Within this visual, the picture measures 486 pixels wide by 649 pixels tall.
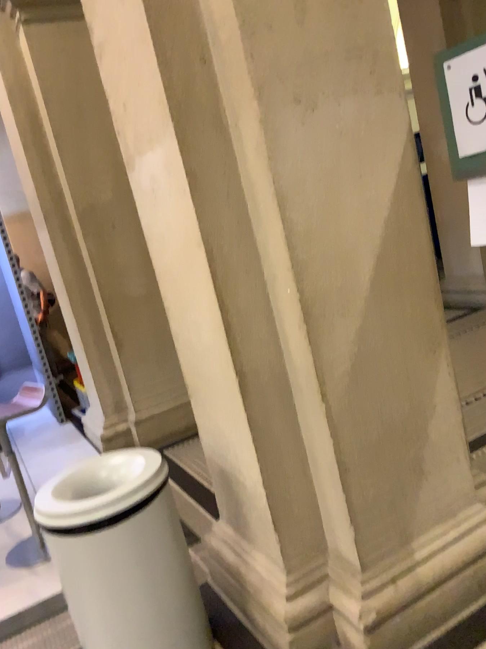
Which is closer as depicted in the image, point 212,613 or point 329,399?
point 329,399

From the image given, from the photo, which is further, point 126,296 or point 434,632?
point 126,296

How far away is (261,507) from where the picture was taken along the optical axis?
193 centimetres

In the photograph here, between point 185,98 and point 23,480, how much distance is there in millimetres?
3313

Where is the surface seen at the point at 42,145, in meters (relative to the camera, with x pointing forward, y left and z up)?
(4.00, 1.39, 1.24)

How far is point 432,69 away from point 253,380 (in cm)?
116

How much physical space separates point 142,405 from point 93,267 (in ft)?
3.46

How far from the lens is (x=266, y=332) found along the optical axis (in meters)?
1.87

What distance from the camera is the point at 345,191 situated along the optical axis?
1.77 m

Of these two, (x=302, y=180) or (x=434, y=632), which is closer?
(x=302, y=180)

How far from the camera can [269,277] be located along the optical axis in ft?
5.96

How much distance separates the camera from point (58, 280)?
13.9 ft

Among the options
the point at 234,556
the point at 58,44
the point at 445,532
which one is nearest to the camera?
the point at 445,532

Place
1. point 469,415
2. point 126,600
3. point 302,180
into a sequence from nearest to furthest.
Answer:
point 302,180
point 126,600
point 469,415

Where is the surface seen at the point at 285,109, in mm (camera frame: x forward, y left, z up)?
(1662, -124, 618)

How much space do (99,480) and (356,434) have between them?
918 millimetres

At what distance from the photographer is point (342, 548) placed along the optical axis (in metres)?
1.88

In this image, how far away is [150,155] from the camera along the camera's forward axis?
1.90m

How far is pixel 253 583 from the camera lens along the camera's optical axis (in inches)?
82.3

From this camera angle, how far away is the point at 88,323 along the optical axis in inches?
168

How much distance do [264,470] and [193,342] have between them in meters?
0.51

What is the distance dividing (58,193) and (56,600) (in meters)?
2.64

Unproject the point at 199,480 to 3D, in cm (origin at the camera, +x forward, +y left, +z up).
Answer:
(339, 26, -92)
